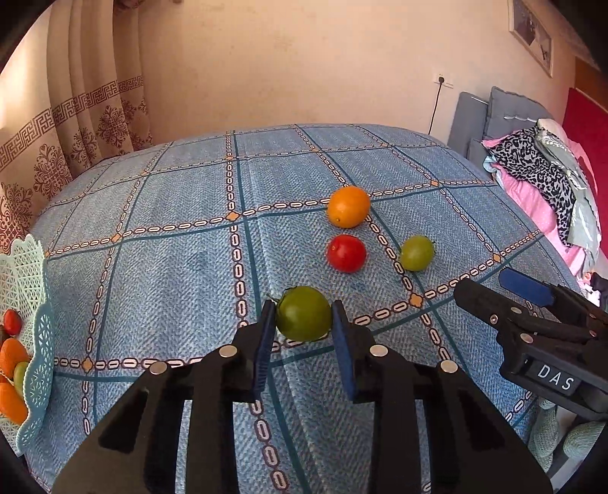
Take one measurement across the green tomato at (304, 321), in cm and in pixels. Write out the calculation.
Actual span ≈ 3.0 cm
Endpoints: (304, 285), (304, 342)
Span in the image = 342 - 285 = 57 px
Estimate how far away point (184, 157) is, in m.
0.304
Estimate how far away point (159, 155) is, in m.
0.312
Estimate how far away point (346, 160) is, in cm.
29.9
